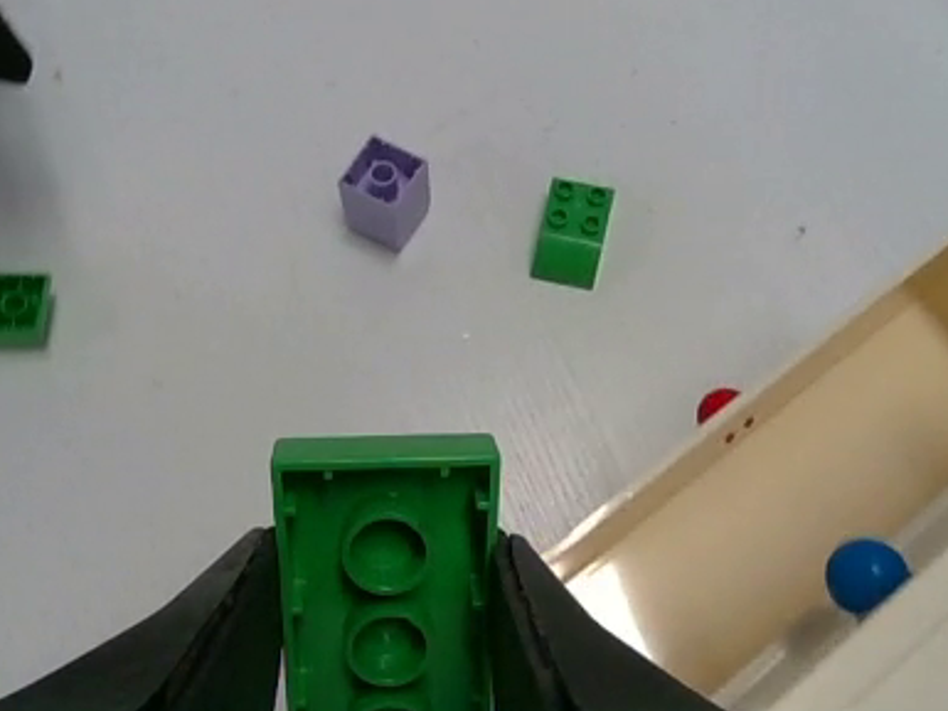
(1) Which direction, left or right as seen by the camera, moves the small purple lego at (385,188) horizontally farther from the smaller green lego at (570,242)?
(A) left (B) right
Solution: A
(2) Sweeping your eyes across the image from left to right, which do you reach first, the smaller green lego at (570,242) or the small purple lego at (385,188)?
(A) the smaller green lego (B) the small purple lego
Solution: B
